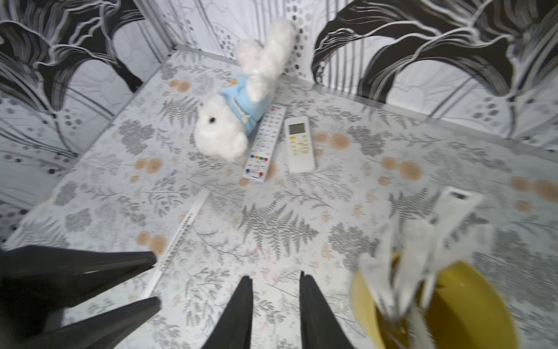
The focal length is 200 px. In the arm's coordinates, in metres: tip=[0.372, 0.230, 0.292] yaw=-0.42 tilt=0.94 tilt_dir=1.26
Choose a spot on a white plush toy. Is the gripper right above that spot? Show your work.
White plush toy: at (233, 109)
Spot straight below the gripper: (299, 282)
Error right in the image ≈ -0.116 m
Error up in the image ≈ 0.285 m
Image right, in the arm's axes = (cos(yaw), sin(yaw)) = (cos(-0.42), sin(-0.42)) = (0.913, -0.408)
Image up, in the arm's axes = (-sin(yaw), cos(yaw)) = (0.408, 0.913)
Move = error right × image right + error up × image up = -0.116 × (0.913, -0.408) + 0.285 × (0.408, 0.913) = (0.010, 0.308) m
New position = tip + move = (0.372, 0.230) + (0.010, 0.308) = (0.382, 0.538) m
Length of the move = √(0.010² + 0.308²) = 0.308 m
Lined up (within 0.02 m)? 0.308 ≥ 0.02, so no
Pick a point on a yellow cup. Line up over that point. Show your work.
Yellow cup: at (469, 321)
Spot straight below the gripper: (299, 282)
Error right in the image ≈ 0.183 m
Error up in the image ≈ -0.031 m
Image right, in the arm's axes = (cos(yaw), sin(yaw)) = (cos(-0.42), sin(-0.42)) = (0.913, -0.408)
Image up, in the arm's axes = (-sin(yaw), cos(yaw)) = (0.408, 0.913)
Move = error right × image right + error up × image up = 0.183 × (0.913, -0.408) + (-0.031) × (0.408, 0.913) = (0.154, -0.103) m
New position = tip + move = (0.372, 0.230) + (0.154, -0.103) = (0.526, 0.127) m
Length of the move = √(0.154² + (-0.103)²) = 0.185 m
Already lined up (within 0.02 m)? 0.185 ≥ 0.02, so no
